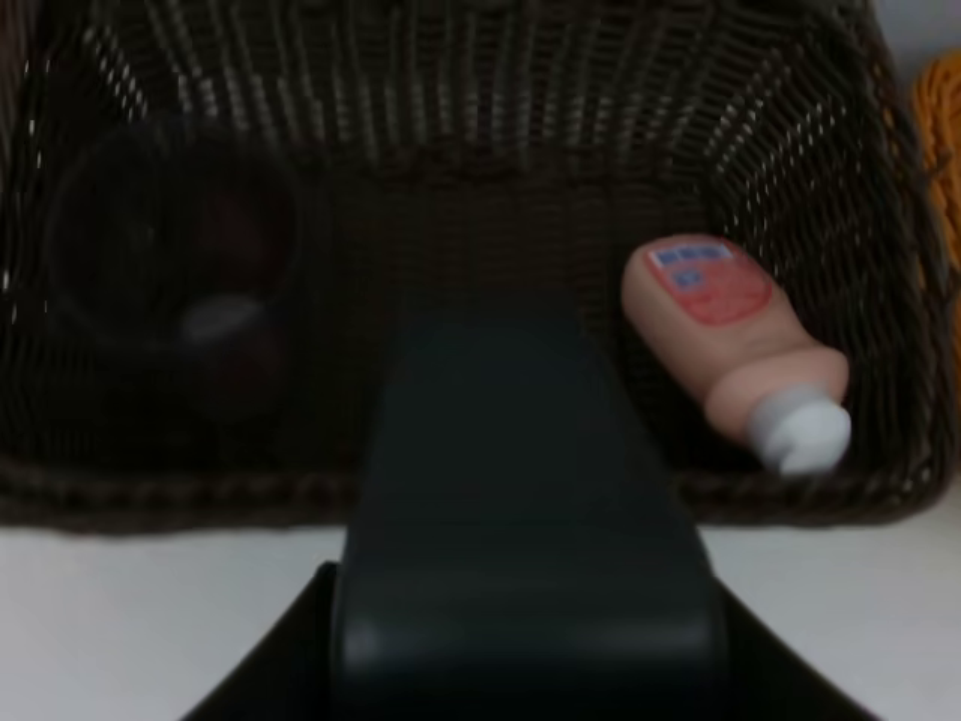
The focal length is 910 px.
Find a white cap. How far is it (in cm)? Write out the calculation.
Pixel: (799, 431)
Edge pixels: (765, 398), (833, 466)
Span in the image = sqrt((833 - 765)^2 + (466 - 398)^2) = 96 px
True span ≈ 2.7 cm
Distance = focal length * true span / span in the image = 910 * 2.7 / 96 = 25.6 cm
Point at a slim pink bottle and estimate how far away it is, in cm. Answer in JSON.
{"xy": [709, 311], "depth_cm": 31.1}
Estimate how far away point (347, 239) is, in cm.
38.4
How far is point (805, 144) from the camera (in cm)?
34.7
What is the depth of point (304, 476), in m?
0.249
